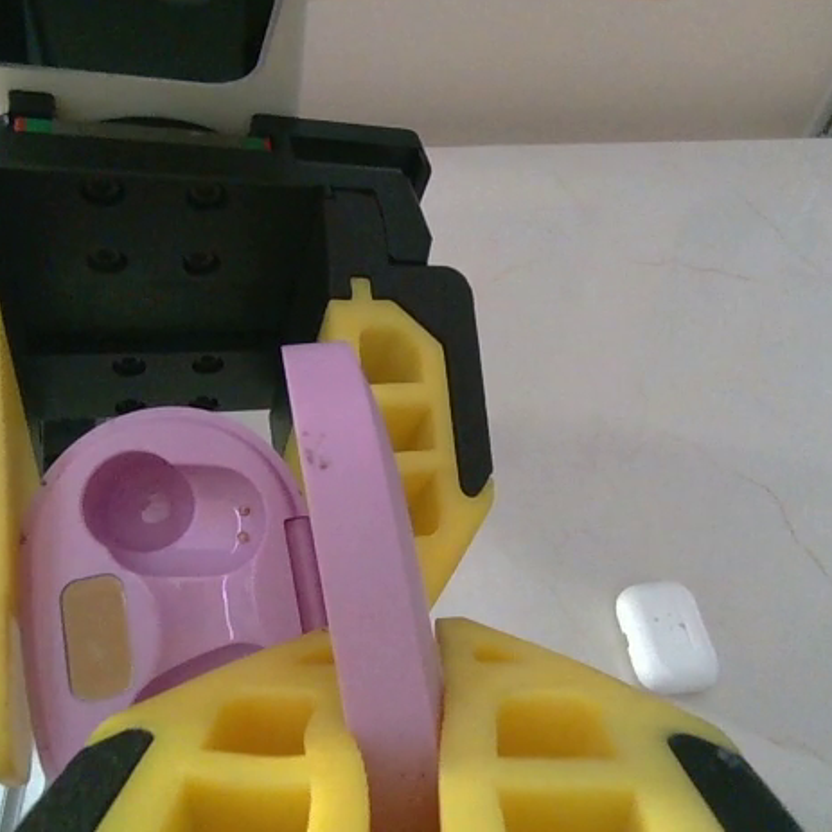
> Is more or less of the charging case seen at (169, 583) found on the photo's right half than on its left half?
Less
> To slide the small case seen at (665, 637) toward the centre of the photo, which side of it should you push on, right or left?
Right
